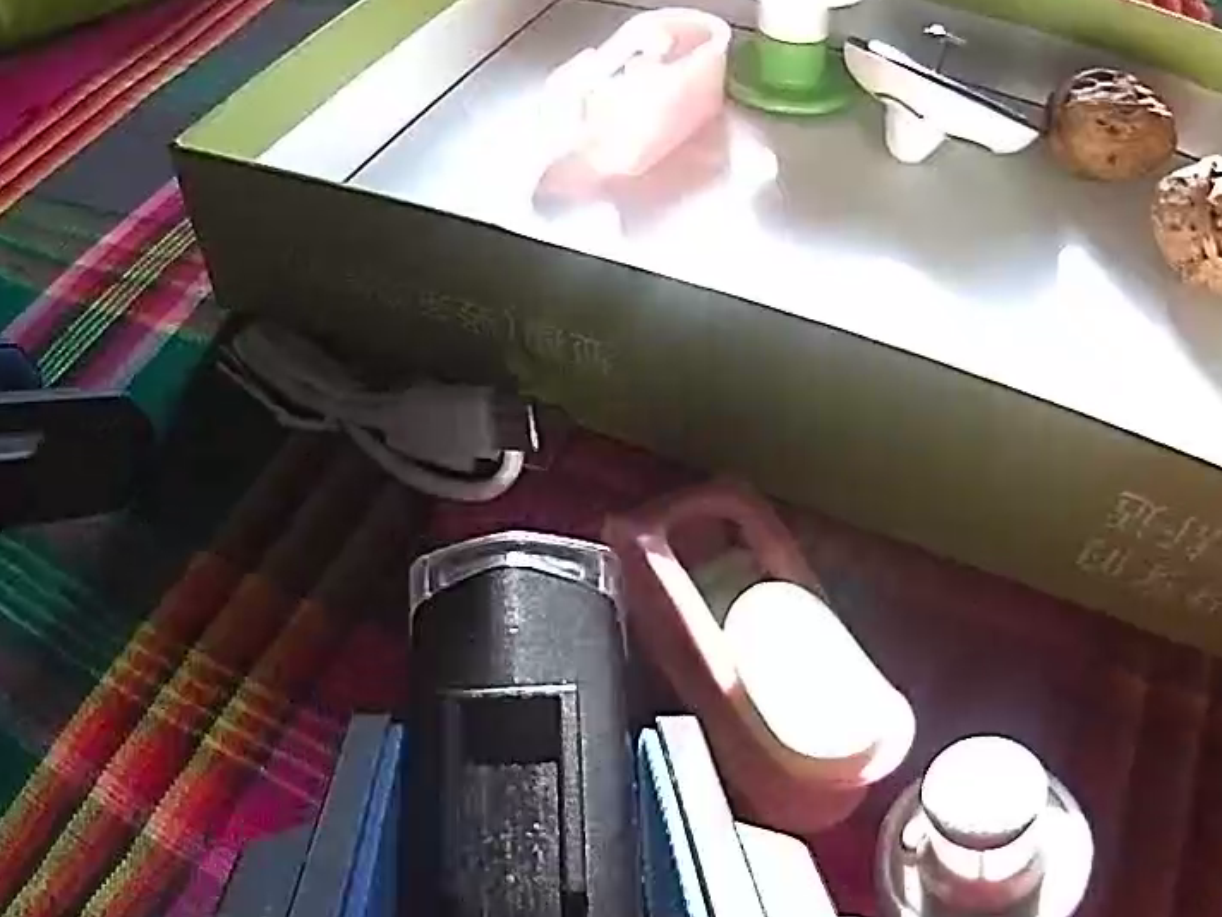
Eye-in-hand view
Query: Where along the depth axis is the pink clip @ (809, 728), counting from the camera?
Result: 11.0 centimetres.
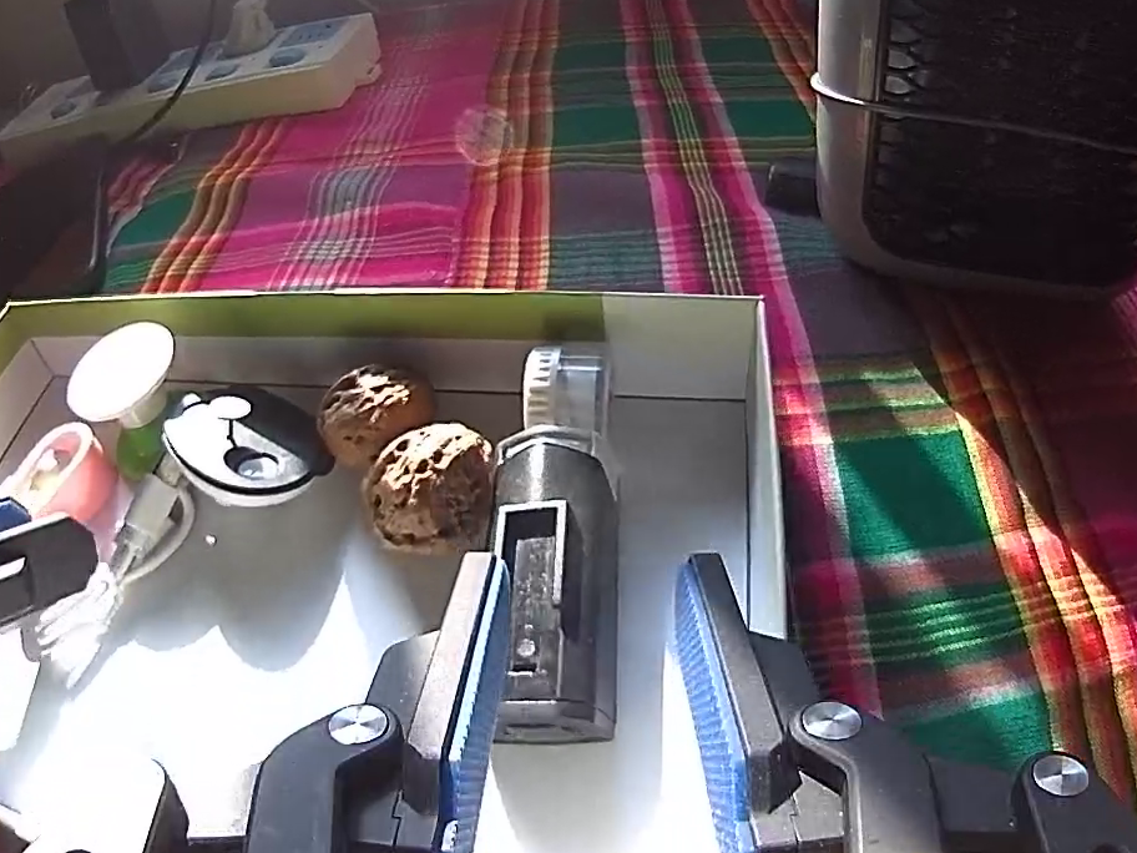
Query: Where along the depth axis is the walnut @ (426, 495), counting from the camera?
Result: 15.8 centimetres.
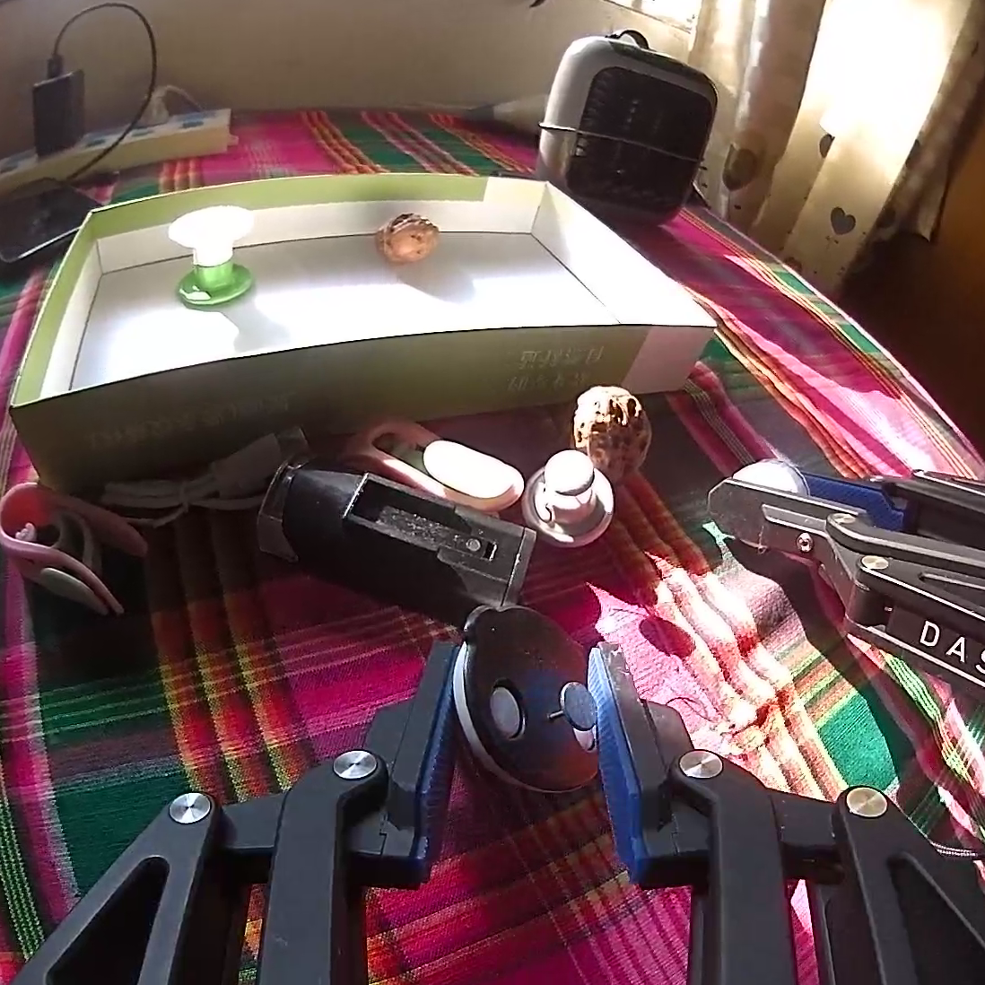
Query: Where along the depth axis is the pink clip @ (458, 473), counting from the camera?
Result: 14.0 centimetres.
